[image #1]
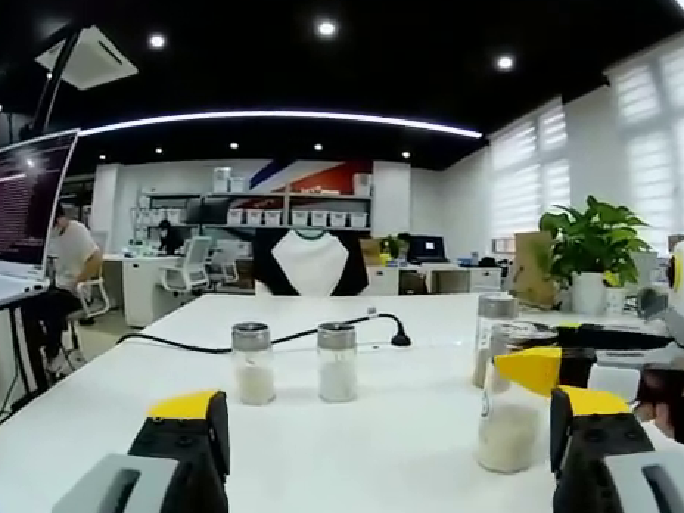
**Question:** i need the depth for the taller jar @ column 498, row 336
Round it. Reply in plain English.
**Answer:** The estimated depth of the taller jar @ column 498, row 336 from the camera is 0.2 meters.

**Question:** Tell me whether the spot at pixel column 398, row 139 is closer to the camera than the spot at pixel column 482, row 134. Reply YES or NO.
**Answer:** NO

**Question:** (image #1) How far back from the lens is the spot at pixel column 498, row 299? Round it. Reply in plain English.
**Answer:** The spot at pixel column 498, row 299 appears at a camera distance of 0.3 meters.

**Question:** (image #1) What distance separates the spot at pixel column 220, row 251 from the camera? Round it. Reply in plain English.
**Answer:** The spot at pixel column 220, row 251 is at a depth of 4.1 meters.

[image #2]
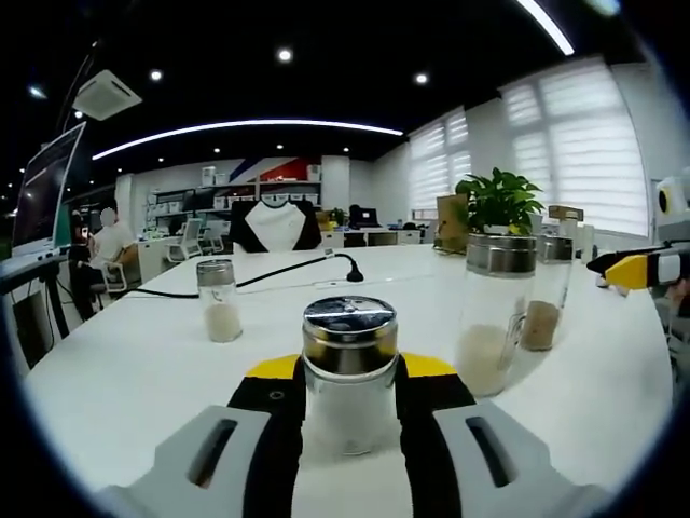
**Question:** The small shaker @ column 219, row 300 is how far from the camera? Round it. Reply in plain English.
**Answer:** The small shaker @ column 219, row 300 sits 0.2 meters from the camera.

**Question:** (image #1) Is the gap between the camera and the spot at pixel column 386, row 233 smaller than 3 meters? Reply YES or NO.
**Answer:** NO

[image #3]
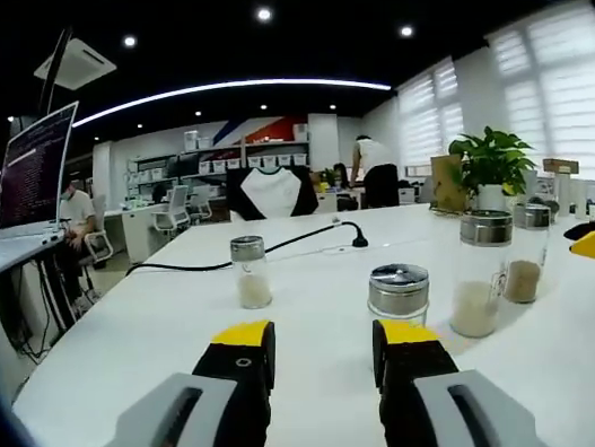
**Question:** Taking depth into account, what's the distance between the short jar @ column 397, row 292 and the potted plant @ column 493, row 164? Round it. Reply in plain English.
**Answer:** Going straight from the short jar @ column 397, row 292 to the potted plant @ column 493, row 164 covers 0.8 meters.

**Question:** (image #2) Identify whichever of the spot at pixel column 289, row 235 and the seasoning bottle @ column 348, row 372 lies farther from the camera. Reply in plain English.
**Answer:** From the camera's viewpoint, the farther of the spot at pixel column 289, row 235 and the seasoning bottle @ column 348, row 372 is the spot at pixel column 289, row 235.

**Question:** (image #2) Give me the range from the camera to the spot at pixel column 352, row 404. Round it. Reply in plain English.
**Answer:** Seen from the camera, the spot at pixel column 352, row 404 lies at a depth of 0.1 meters.

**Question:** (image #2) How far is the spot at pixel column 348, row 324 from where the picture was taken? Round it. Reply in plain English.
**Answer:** The spot at pixel column 348, row 324 sits 0.1 meters from the camera.

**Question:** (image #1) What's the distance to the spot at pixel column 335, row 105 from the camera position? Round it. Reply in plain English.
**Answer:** Seen from the camera, the spot at pixel column 335, row 105 lies at a depth of 3.8 meters.

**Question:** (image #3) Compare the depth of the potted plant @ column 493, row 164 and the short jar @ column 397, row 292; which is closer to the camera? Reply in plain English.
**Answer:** Of the potted plant @ column 493, row 164 and the short jar @ column 397, row 292, nearest the camera position is the short jar.

